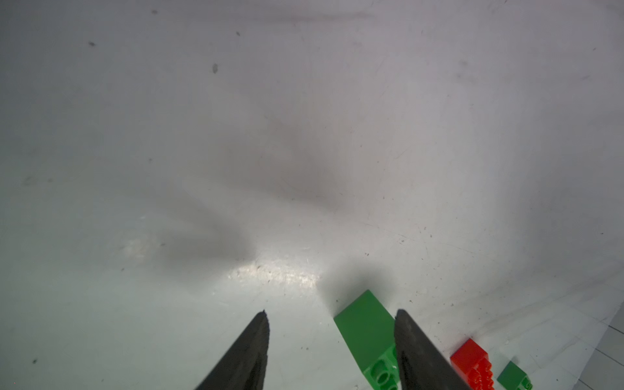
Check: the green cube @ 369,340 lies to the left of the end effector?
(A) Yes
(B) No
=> (B)
